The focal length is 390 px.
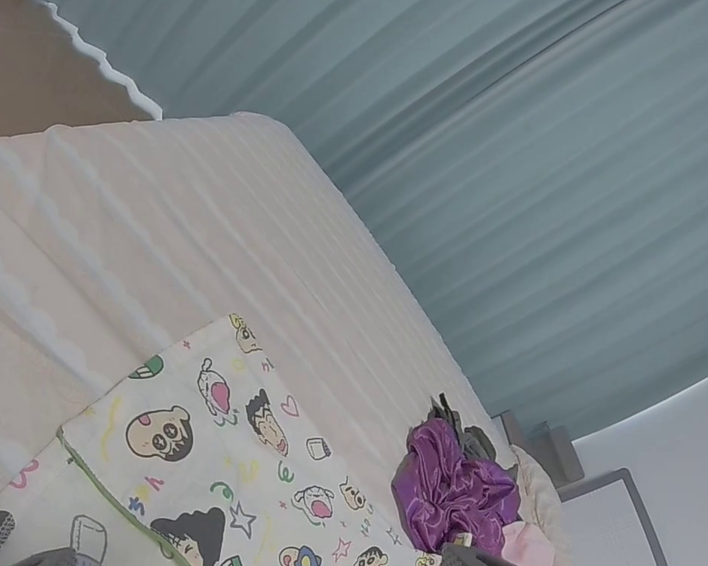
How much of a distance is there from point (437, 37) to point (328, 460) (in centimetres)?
141.2

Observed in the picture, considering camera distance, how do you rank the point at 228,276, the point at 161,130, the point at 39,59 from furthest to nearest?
the point at 39,59
the point at 161,130
the point at 228,276

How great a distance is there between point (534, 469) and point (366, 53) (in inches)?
64.96

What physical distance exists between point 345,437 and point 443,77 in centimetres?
130.8

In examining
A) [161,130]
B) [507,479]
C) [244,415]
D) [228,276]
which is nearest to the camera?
[244,415]

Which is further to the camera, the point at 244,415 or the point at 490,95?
the point at 490,95

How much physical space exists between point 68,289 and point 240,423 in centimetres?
16.7

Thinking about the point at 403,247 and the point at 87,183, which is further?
the point at 403,247

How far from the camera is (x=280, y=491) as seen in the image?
28.1cm

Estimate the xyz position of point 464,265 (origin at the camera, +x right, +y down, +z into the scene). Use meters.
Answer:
(0.438, -0.074, 1.584)

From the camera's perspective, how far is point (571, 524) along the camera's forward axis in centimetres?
146.0

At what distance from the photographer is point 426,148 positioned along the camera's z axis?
4.687ft

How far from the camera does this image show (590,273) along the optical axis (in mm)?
1550

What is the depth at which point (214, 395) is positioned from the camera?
0.919ft

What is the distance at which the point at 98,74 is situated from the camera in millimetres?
1299

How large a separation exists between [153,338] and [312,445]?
0.188m

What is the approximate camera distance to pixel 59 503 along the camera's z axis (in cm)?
13.7

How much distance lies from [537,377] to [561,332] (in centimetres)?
24.7

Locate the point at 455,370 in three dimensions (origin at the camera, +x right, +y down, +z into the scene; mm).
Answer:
(341, 277, 1283)

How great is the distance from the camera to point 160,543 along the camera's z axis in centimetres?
16.9

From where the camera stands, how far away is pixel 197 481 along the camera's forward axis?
0.709ft

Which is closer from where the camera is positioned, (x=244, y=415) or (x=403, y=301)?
(x=244, y=415)

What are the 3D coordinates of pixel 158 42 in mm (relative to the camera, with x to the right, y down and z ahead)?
(-702, -990, 1329)
